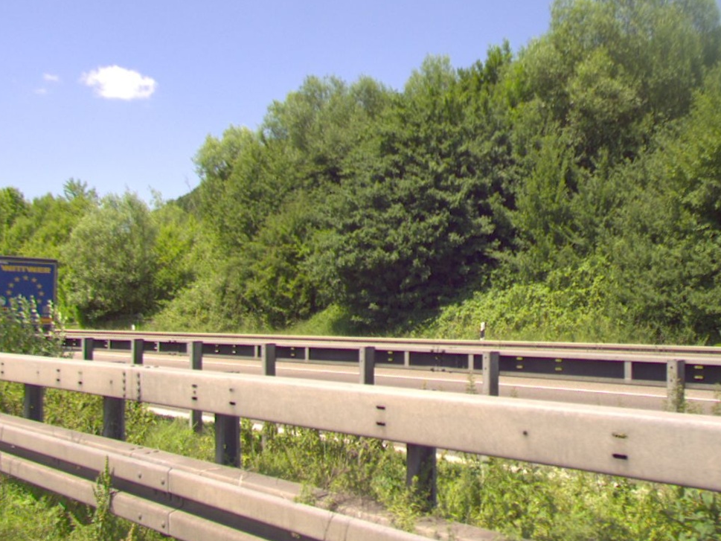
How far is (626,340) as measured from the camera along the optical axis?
933 inches

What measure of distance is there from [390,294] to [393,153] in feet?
20.0

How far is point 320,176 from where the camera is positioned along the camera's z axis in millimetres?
45878

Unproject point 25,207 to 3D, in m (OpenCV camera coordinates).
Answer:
(-35.27, -6.43, 82.81)

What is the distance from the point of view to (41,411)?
723 centimetres

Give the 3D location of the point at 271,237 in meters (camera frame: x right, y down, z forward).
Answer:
(-4.60, -1.67, 39.58)

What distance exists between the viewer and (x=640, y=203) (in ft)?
86.9

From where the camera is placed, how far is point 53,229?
65.8 meters

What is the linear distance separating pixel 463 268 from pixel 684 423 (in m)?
22.4

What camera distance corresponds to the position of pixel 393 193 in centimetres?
3269

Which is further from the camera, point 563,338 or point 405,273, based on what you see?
point 405,273

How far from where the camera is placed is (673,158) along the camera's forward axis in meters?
23.5

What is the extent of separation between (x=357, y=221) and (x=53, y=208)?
51161mm

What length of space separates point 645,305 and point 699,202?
3.61 metres

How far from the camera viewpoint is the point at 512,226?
30270 mm

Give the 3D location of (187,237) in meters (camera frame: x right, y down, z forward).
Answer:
(-12.75, -2.38, 56.75)

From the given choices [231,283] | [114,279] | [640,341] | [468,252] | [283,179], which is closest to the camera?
[640,341]

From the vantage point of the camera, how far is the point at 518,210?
31.9 meters

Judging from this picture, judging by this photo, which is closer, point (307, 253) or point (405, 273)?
point (405, 273)

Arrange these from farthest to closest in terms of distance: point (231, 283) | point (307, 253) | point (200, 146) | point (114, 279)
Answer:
1. point (200, 146)
2. point (114, 279)
3. point (231, 283)
4. point (307, 253)

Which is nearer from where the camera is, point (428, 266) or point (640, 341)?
point (640, 341)

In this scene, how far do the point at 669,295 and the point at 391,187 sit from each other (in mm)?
13273

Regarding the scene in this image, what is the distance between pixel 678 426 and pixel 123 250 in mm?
44350
